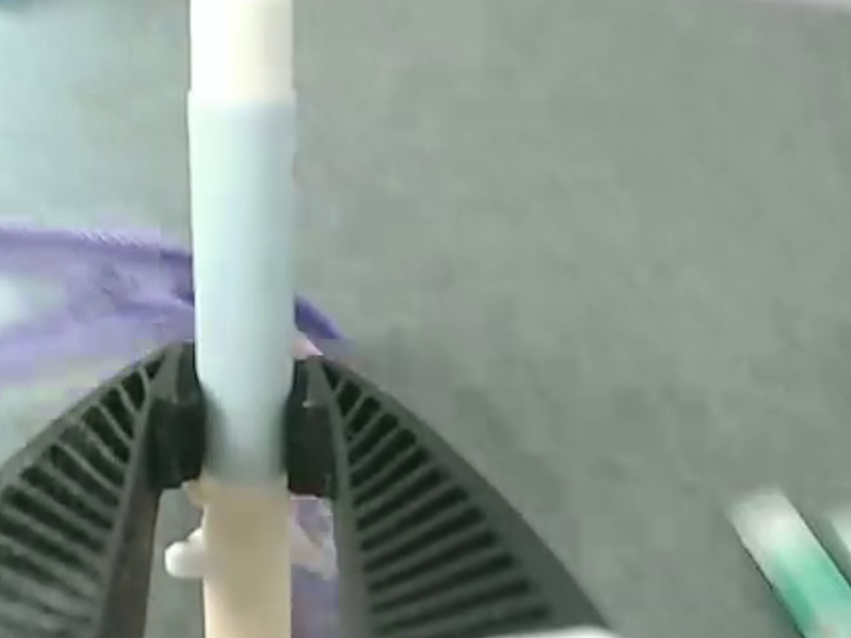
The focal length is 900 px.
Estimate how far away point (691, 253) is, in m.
0.368
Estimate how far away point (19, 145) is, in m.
0.476
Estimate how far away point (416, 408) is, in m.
0.346
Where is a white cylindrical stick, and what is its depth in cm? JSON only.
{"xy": [239, 97], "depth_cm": 10.9}
